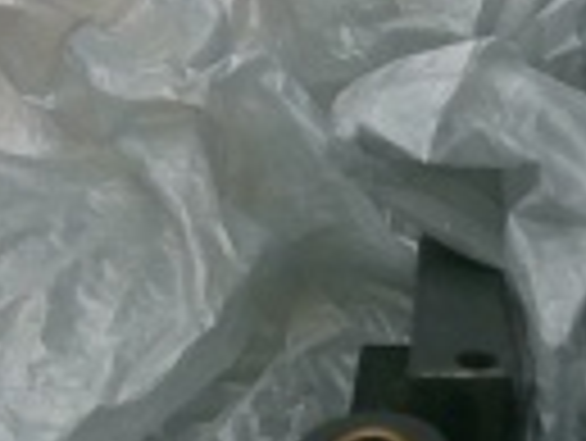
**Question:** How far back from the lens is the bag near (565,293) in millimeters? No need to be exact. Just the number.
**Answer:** 88

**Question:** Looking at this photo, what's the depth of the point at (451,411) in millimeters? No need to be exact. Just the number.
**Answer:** 79

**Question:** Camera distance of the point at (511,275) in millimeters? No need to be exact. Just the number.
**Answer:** 92

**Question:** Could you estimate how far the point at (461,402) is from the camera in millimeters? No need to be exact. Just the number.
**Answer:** 79

